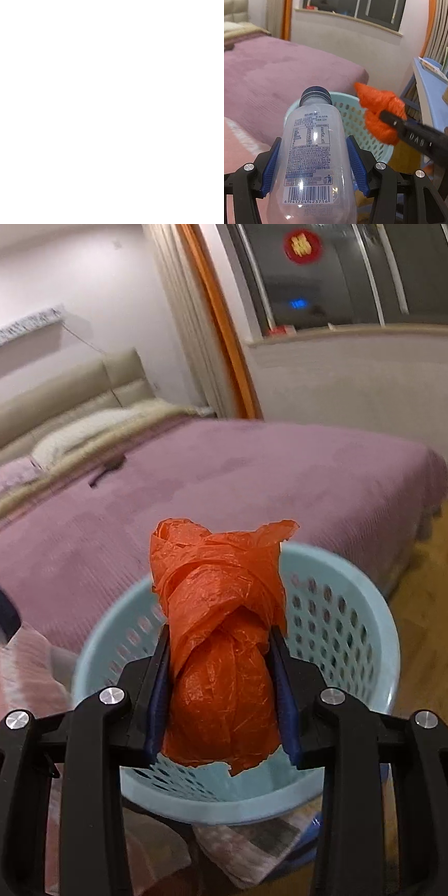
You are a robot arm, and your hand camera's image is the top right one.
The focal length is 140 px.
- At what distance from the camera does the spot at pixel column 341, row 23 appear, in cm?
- approx. 161.3 cm
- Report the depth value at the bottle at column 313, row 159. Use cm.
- approx. 8.3 cm
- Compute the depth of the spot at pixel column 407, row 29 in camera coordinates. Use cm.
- approx. 130.1 cm
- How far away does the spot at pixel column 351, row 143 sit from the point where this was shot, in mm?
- approx. 106 mm
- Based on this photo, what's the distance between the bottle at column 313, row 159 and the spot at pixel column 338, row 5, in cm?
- approx. 213.2 cm
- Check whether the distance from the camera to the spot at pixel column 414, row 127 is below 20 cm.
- yes
